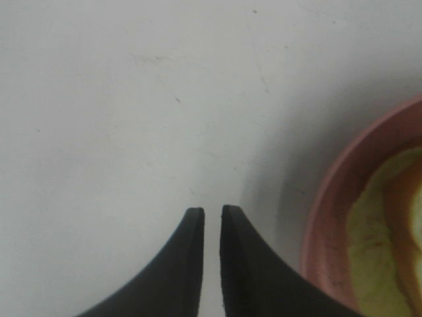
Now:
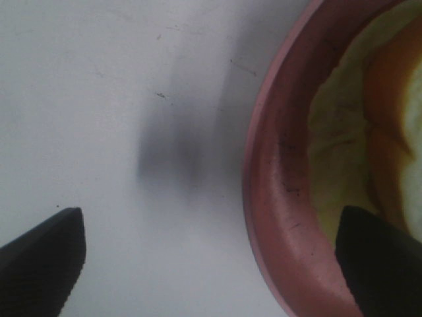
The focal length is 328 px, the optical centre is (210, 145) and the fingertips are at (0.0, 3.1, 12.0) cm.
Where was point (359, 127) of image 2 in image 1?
[384, 234]
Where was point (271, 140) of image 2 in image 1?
[320, 243]
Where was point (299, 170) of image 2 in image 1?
[341, 267]
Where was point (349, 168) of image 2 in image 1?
[379, 264]
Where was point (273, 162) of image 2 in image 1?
[321, 259]
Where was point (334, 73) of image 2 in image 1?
[362, 195]
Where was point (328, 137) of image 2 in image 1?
[362, 241]
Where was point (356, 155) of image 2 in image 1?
[384, 254]
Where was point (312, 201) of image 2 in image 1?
[354, 291]
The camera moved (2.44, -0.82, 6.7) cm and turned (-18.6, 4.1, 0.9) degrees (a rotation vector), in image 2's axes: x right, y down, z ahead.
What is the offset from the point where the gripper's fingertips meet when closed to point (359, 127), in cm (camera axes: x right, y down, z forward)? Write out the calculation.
Match in image 1: (384, 234)
Lens distortion: small
Without the rotation = (384, 234) rotated by (18.6, -4.1, -0.9) degrees = (350, 122)
Shift in x = 350 − 359 = -9 px, too small to triangulate
Depth by eye ≈ 12.8 cm
Right of the camera = (x − centre x) × depth ÷ focal length = (359 − 210) × 12.8 ÷ 328 = 5.8 cm
Down from the camera = (y − centre y) × depth ÷ focal length = (127 − 145) × 12.8 ÷ 328 = -0.7 cm
From the fingertips = (right, down, depth) − fingertips = (5.8, -0.7, 12.8) − (0.0, 3.1, 12.0) = (5.8, -3.8, 0.8) cm
Between the fingers? no
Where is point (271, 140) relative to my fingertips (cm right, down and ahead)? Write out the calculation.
Match in image 1: (320, 243)
Lens distortion: small, but the point shifts too little to triangulate reliably
Depth by eye ≈ 15.1 cm
Right of the camera = (x − centre x) × depth ÷ focal length = (271 − 210) × 15.1 ÷ 328 = 2.8 cm
Down from the camera = (y − centre y) × depth ÷ focal length = (140 − 145) × 15.1 ÷ 328 = -0.2 cm
From the fingertips = (right, down, depth) − fingertips = (2.8, -0.2, 15.1) − (0.0, 3.1, 12.0) = (2.8, -3.3, 3.1) cm
Between the fingers? no
